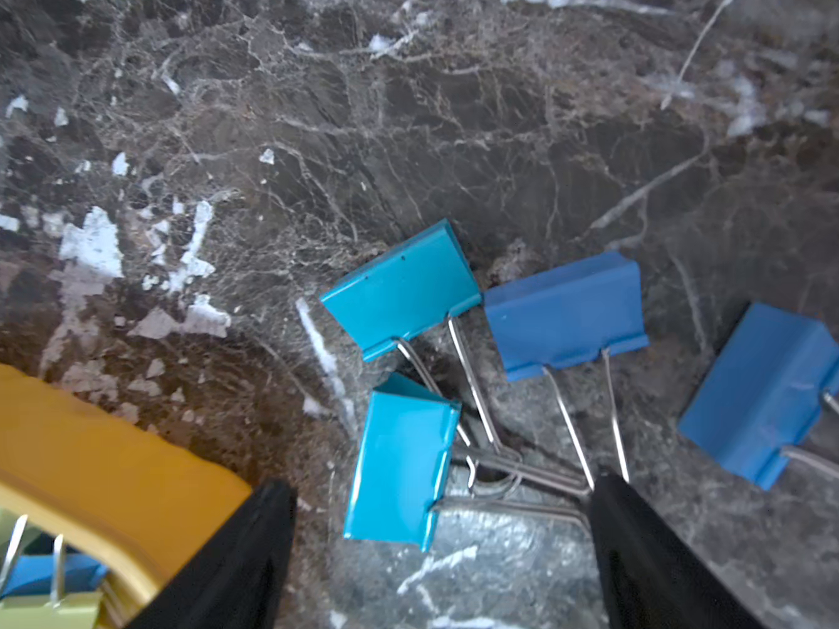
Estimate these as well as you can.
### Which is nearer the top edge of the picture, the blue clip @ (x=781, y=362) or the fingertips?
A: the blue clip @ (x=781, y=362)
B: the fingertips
A

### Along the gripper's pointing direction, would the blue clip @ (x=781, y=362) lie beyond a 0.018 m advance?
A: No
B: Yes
B

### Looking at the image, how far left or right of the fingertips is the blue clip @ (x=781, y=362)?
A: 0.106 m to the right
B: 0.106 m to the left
A

